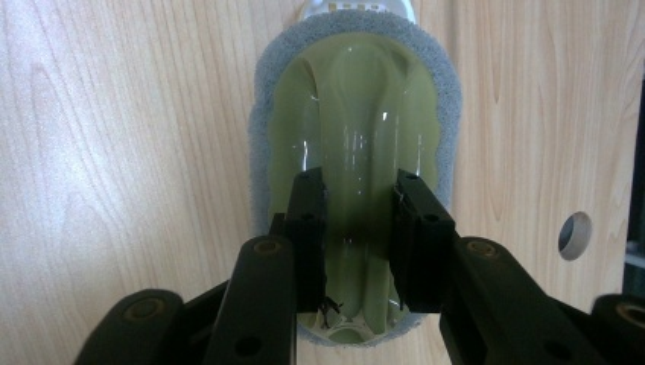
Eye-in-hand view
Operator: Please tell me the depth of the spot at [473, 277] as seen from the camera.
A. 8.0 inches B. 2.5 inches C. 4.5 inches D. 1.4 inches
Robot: B
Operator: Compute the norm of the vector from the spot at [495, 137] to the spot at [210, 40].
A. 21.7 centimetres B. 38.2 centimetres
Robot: A
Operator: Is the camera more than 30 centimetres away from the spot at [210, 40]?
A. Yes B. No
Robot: B
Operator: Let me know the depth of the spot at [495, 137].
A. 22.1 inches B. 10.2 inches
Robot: B
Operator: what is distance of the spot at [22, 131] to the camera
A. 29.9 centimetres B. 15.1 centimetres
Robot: B
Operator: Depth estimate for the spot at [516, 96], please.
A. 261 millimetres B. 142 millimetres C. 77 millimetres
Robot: A
